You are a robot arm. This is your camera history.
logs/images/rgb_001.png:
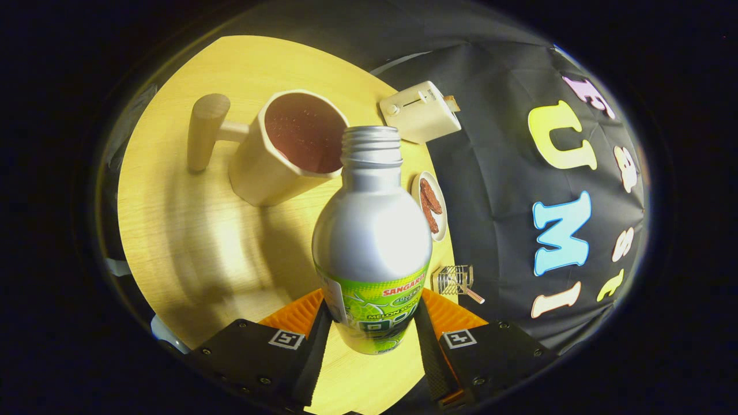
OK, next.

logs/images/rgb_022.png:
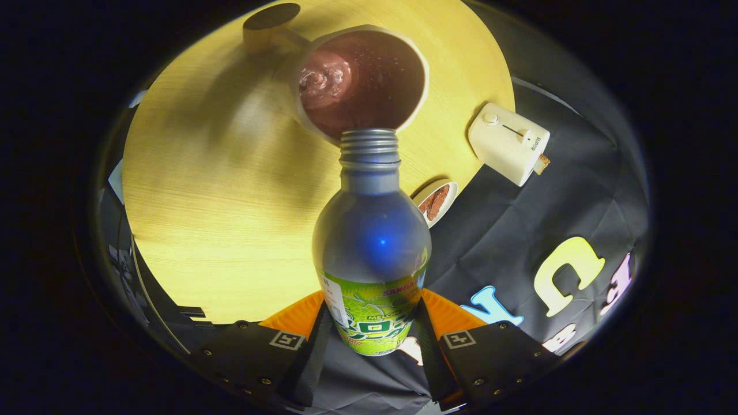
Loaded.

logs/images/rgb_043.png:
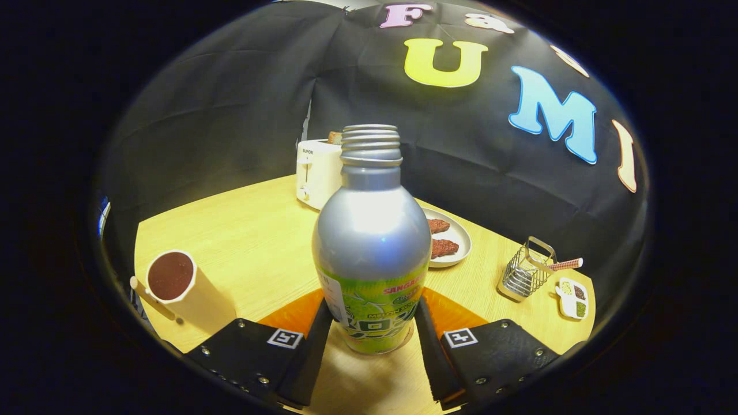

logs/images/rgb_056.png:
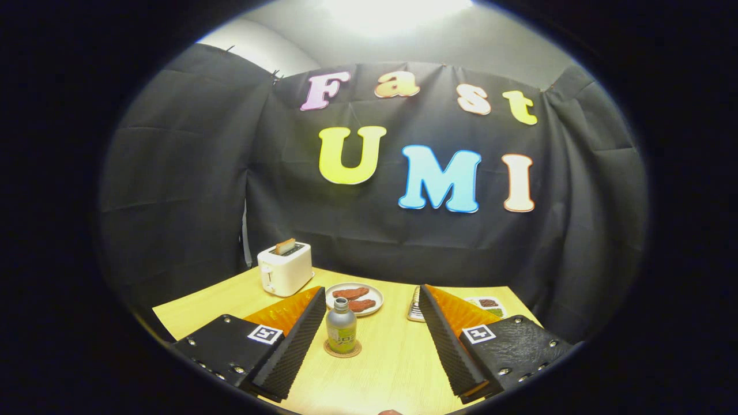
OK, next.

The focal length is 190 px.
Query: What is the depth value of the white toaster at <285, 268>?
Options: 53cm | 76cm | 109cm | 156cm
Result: 53cm
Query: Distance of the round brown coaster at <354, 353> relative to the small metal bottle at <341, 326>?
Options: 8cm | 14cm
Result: 14cm
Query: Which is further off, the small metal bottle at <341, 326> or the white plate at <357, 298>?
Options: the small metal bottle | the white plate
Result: the white plate
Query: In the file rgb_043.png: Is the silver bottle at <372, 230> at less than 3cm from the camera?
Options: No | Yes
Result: No
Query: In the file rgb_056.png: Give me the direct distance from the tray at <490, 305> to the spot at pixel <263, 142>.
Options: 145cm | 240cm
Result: 145cm
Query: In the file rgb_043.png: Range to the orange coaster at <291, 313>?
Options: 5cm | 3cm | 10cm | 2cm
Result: 10cm
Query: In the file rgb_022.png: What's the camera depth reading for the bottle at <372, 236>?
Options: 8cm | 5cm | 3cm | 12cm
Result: 8cm
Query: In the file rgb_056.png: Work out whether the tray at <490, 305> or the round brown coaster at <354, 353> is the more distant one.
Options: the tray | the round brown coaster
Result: the tray
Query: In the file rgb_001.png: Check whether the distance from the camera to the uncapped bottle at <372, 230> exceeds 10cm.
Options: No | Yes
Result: No
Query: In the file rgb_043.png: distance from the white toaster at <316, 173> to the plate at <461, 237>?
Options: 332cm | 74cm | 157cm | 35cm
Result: 35cm
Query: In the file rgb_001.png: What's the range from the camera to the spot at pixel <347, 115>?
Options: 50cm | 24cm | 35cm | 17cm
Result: 35cm
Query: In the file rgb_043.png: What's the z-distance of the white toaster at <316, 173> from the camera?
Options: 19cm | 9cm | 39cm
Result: 39cm
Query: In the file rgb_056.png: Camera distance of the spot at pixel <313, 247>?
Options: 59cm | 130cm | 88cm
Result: 88cm
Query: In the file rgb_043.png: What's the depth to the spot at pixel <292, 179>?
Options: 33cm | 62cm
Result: 62cm
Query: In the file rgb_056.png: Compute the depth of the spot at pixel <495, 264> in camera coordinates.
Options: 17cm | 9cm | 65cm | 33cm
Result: 65cm
